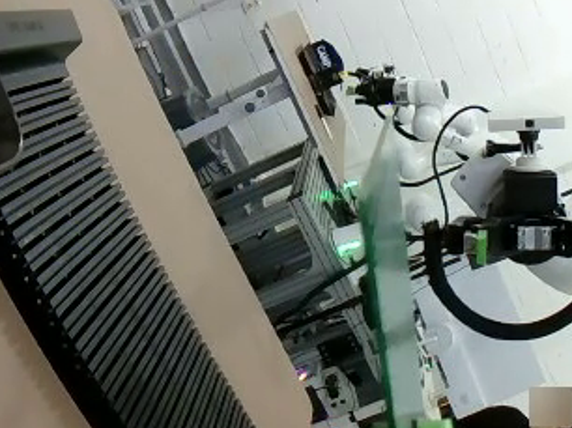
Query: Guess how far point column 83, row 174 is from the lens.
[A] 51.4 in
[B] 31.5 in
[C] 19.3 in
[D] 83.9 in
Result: C
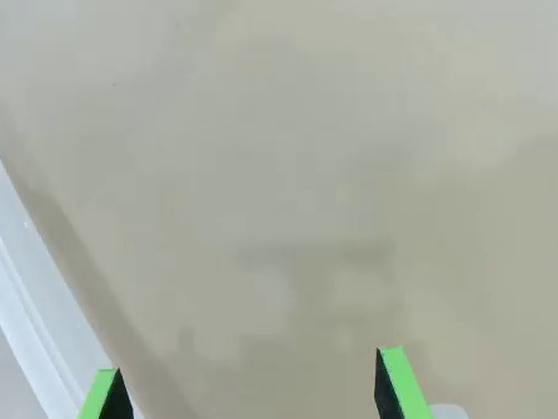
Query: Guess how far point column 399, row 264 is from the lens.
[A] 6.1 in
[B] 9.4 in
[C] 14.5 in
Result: B
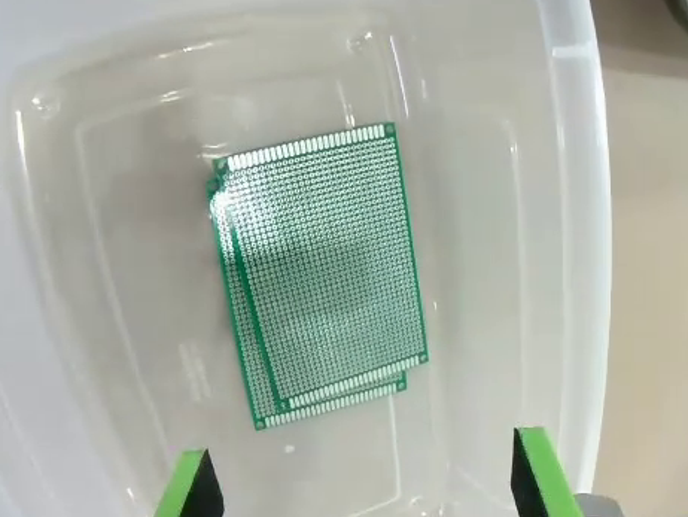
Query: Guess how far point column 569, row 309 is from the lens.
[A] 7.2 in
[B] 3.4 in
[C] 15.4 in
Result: A
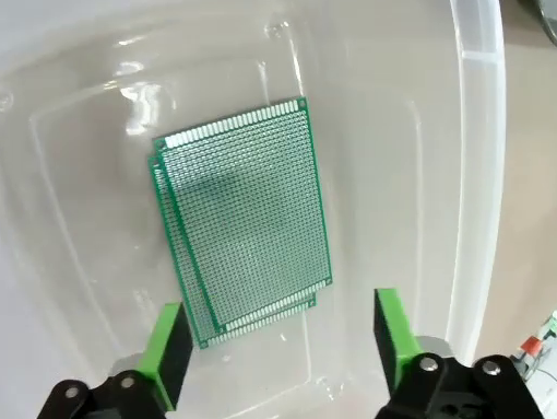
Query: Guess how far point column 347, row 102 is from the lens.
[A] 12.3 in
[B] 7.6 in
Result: B
